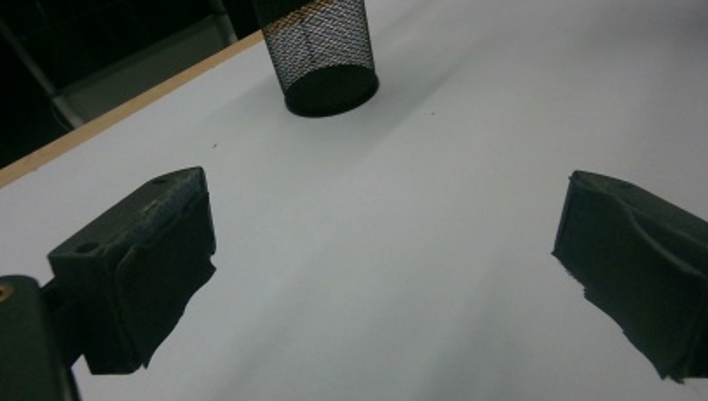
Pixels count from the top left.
Prompt: From where the camera stands, is the surface at (471, 372) or the surface at (271, 42) closer?
Response: The surface at (471, 372).

Prompt: From where the camera stands, is the surface at (9, 272) or the surface at (9, 126) closer?
Response: The surface at (9, 272).

Prompt: From where the camera stands, is the surface at (149, 269) or the surface at (170, 168) closer?
Response: The surface at (149, 269).

Prompt: how far away is the surface at (9, 126) from the surface at (700, 197)
Response: Straight line: 68 inches.

Prompt: Find the distance between the surface at (700, 197) and the camera.
Response: 7 inches.

Prompt: What's the straight distance from the surface at (149, 269) over to the surface at (271, 42)?
Response: Somewhere around 10 inches.

Prompt: What is the distance between the surface at (170, 168) and the surface at (9, 272), measured point to point?
Response: Close to 5 inches.

